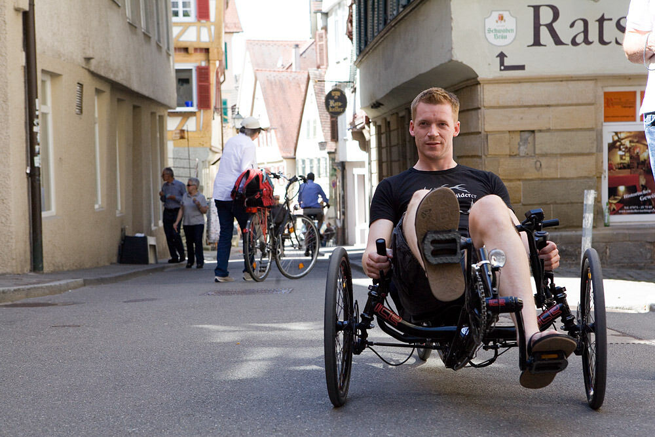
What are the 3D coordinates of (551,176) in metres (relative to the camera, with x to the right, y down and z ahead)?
(3.27, -0.61, 13.99)

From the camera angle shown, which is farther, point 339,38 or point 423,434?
point 339,38

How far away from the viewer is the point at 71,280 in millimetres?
11016

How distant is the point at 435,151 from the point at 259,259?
21.7 feet

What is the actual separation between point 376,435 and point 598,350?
3.17 feet

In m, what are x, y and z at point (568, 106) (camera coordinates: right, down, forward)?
(3.48, -1.62, 13.88)

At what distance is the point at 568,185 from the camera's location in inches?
551

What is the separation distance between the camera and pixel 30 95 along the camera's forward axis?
11.9m

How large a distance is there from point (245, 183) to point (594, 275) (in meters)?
6.97

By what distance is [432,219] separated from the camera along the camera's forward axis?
377cm

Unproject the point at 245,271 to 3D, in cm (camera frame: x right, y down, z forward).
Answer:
(-95, 62, 1119)

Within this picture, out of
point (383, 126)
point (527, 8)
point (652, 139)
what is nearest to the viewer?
point (652, 139)

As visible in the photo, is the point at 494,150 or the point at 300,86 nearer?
the point at 494,150

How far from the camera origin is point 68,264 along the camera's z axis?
45.1 ft

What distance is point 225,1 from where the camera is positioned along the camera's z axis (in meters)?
46.7

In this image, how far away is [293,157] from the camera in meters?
61.9

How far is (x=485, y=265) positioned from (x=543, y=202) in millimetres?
10631

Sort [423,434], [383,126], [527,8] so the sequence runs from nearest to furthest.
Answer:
1. [423,434]
2. [527,8]
3. [383,126]

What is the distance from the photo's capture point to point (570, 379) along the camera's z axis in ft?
16.0

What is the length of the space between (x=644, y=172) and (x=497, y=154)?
2.22 metres

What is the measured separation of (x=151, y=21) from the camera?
72.6ft

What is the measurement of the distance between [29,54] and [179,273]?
4500mm

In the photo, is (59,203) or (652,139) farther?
(59,203)
